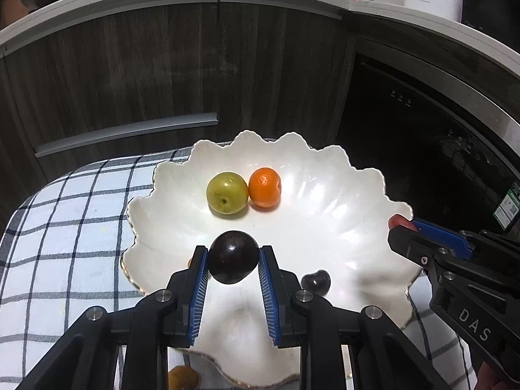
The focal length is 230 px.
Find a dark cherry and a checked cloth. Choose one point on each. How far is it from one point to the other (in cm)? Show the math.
Dark cherry: pixel (232, 257), depth ~ 10.8 cm
Checked cloth: pixel (56, 266), depth ~ 20.7 cm
Gap across the image ~ 21.6 cm
Depth gap = 20.7 - 10.8 = 9.9 cm
Total distance = sqrt(gap across the image**2 + depth gap**2) = sqrt(21.6**2 + 9.9**2) = 23.8 cm
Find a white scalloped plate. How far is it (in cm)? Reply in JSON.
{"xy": [329, 220], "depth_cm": 26.7}
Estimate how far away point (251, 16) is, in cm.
44.2
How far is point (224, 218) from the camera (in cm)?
26.9
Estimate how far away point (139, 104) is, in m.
0.54
